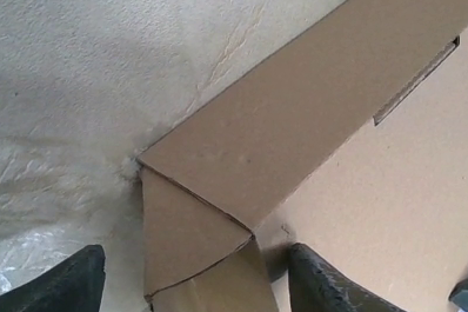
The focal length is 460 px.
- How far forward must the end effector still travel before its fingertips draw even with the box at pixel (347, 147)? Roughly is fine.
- 1 in
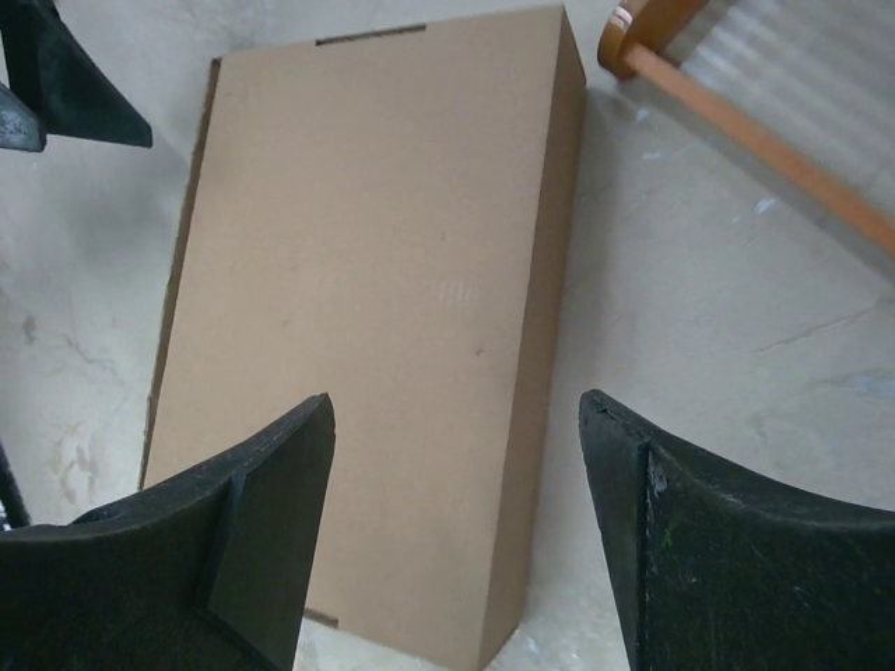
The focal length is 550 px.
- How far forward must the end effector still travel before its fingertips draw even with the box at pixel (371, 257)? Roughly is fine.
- 4 in
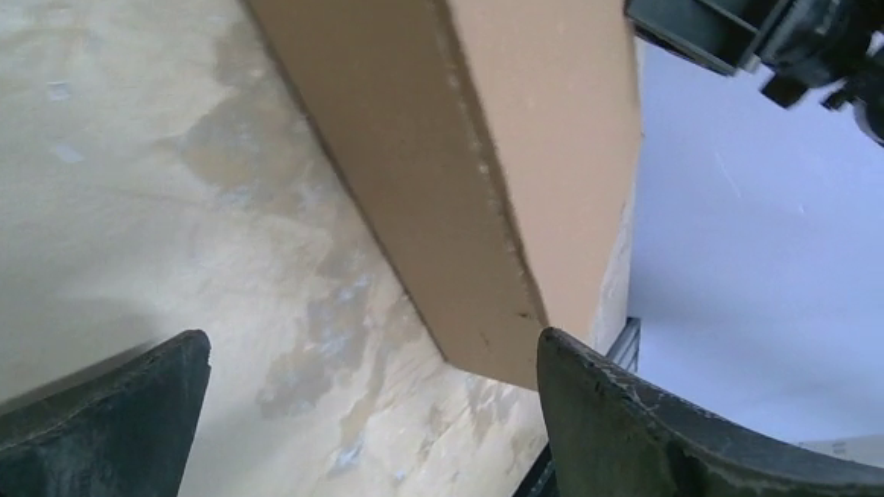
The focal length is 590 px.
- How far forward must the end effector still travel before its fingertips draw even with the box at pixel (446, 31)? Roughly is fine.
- 2 in
